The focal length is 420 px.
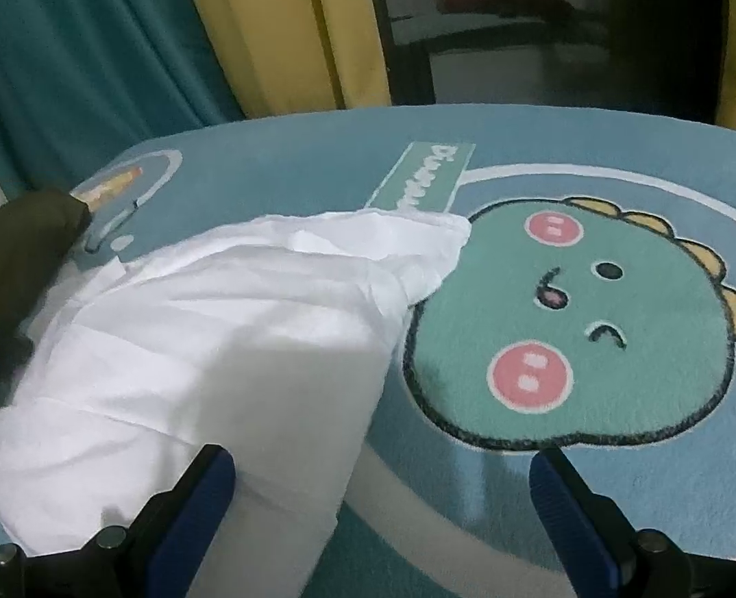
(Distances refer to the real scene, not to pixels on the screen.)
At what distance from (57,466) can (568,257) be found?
268mm

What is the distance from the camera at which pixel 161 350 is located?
14.6 cm

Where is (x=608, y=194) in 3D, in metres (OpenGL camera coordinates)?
(0.166, 0.078, -0.256)

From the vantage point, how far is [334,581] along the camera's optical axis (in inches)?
5.01

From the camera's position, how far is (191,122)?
60.1cm

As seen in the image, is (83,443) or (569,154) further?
(569,154)

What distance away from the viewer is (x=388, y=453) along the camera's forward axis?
0.16 metres

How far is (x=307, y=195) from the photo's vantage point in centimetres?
34.1

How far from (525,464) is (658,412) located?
0.06 m

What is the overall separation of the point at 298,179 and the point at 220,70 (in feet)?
1.29

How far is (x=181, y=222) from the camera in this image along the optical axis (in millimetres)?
363

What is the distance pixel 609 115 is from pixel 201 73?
56.3cm

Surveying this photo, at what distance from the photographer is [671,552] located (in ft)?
0.18

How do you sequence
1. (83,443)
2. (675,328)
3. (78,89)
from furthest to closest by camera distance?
(78,89) > (675,328) > (83,443)

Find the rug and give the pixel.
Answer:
[728,537]

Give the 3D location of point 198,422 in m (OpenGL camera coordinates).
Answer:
(-0.058, -0.041, -0.130)

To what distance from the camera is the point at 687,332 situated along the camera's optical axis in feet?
0.53

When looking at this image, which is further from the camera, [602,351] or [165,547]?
[602,351]
